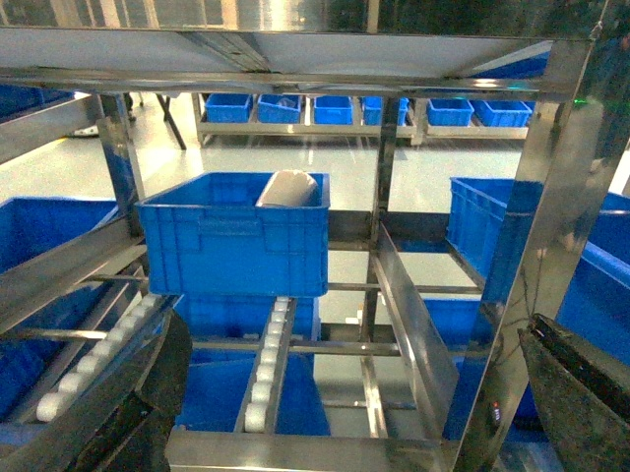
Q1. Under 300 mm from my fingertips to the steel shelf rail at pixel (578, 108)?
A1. Yes.

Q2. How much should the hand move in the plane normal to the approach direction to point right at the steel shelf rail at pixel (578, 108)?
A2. Right 126 mm, then up 27 mm.

